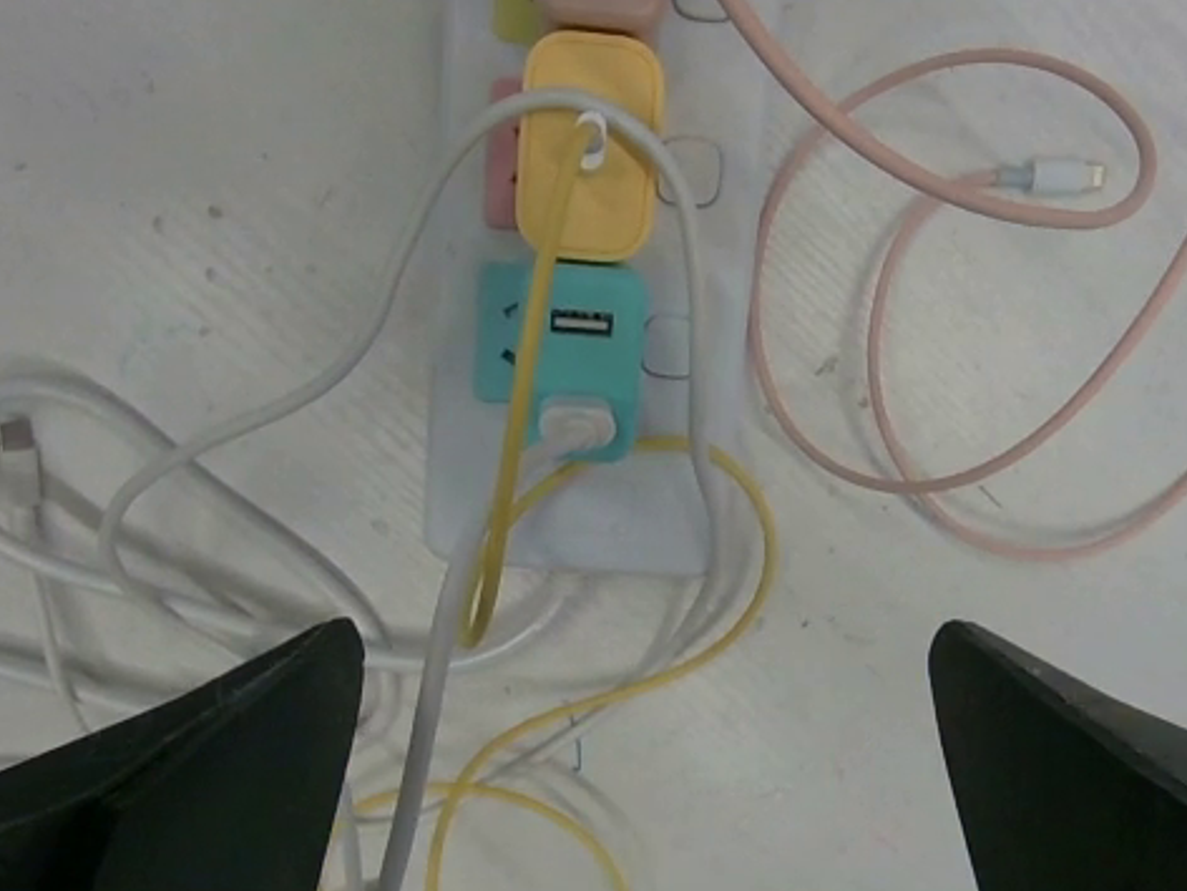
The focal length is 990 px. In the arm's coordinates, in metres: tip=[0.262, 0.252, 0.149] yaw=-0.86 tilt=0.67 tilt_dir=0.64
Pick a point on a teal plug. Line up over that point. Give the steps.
Teal plug: pixel (592, 353)
Spot straight below the gripper: (625, 501)
Error right in the image ≈ -0.008 m
Error up in the image ≈ 0.040 m
Image right, in the arm's axes = (cos(yaw), sin(yaw)) = (cos(-0.86), sin(-0.86)) = (0.652, -0.758)
Image up, in the arm's axes = (-sin(yaw), cos(yaw)) = (0.758, 0.652)
Move = error right × image right + error up × image up = -0.008 × (0.652, -0.758) + 0.040 × (0.758, 0.652) = (0.025, 0.032) m
Target = tip + move = (0.262, 0.252) + (0.025, 0.032) = (0.287, 0.284) m
Length of the move = √(0.025² + 0.032²) = 0.041 m
Already lined up (within 0.02 m)? 0.041 ≥ 0.02, so no
